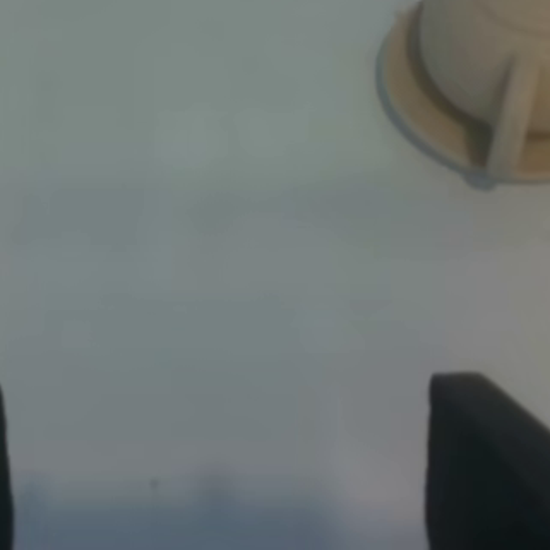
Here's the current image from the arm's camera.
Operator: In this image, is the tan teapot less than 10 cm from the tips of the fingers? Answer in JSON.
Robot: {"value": false}
